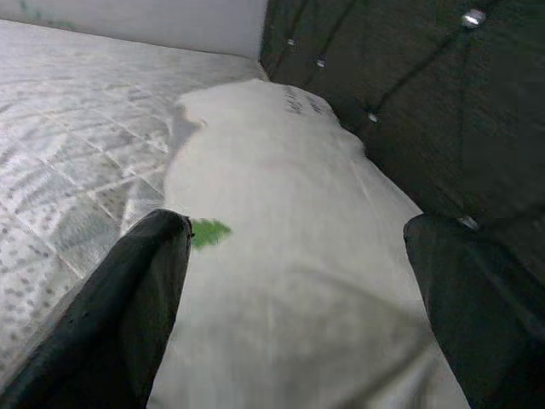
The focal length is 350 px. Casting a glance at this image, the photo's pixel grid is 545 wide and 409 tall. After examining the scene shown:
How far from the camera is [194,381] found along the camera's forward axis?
27.5 cm

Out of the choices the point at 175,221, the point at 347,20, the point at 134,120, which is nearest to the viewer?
the point at 175,221

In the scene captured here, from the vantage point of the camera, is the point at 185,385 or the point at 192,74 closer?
the point at 185,385

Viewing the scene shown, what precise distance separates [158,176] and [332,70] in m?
0.399

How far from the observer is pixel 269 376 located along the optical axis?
0.279 metres

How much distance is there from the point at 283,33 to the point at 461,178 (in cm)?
83.8

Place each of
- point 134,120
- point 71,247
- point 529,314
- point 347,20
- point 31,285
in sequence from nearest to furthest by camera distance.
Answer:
point 529,314 < point 31,285 < point 71,247 < point 347,20 < point 134,120

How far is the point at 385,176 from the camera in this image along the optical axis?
466mm

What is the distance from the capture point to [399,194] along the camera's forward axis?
0.418 meters

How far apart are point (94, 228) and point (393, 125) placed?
44.9cm

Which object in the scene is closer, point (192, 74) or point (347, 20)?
point (347, 20)

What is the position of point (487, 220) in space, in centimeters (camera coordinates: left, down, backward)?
(-21.1, 1.9, -34.5)

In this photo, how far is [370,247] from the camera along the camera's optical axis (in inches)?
12.68

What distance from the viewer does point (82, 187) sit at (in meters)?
0.545

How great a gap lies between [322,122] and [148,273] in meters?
0.457

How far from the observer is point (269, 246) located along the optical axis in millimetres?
311

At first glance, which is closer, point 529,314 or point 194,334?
point 529,314

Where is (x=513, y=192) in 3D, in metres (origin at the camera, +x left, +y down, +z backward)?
(-0.220, -0.008, -0.321)

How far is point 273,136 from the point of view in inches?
16.83

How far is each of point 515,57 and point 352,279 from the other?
255 millimetres

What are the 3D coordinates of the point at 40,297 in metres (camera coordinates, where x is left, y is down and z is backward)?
(0.259, 0.106, -0.380)

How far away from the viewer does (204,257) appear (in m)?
0.305

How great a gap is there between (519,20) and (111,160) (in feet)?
2.000
